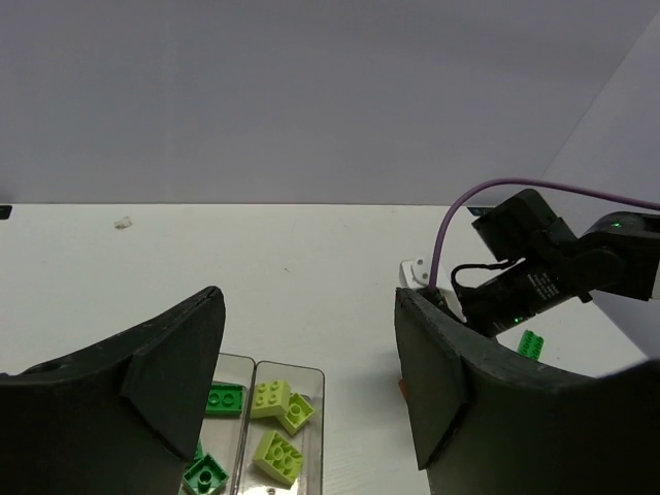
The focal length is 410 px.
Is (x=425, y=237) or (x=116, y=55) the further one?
(x=425, y=237)

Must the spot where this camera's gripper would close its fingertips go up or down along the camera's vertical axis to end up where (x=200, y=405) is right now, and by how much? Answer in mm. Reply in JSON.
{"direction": "down", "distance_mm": 30}

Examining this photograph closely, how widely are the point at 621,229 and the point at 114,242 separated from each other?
62.0 cm

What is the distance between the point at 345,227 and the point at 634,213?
462 mm

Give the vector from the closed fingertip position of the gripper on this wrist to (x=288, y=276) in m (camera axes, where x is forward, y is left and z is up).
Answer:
(0.486, 0.048, -0.023)

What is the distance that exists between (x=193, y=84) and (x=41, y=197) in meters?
0.296

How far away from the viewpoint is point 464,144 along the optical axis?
804 millimetres

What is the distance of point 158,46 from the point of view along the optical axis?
52.2 centimetres

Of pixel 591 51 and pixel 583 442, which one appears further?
pixel 591 51

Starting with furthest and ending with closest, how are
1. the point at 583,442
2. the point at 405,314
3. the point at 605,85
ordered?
the point at 605,85 > the point at 405,314 > the point at 583,442

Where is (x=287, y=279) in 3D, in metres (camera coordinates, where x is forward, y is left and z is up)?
(0.629, 0.054, -0.044)

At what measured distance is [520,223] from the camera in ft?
1.313

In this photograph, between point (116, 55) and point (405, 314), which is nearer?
point (405, 314)

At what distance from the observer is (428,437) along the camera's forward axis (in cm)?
10.2

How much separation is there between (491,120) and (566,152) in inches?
9.43

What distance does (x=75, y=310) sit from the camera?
50.3cm

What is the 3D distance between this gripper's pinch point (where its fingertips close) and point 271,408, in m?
0.331

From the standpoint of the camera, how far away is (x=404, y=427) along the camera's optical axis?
0.497m

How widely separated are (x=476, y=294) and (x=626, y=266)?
0.141 meters

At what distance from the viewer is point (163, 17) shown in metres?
0.500

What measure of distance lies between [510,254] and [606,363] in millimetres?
416

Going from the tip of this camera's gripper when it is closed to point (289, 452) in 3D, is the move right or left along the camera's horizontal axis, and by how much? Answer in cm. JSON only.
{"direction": "left", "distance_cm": 3.0}

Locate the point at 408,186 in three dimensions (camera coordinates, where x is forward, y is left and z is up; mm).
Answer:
(836, -179, 135)

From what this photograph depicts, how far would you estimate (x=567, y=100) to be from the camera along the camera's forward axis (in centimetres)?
80.2

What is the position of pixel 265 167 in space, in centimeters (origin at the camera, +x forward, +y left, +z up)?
(70.0, 9.8, 14.5)

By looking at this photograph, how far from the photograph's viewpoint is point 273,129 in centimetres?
65.4

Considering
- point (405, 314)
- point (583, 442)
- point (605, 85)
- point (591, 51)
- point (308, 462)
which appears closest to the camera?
point (583, 442)
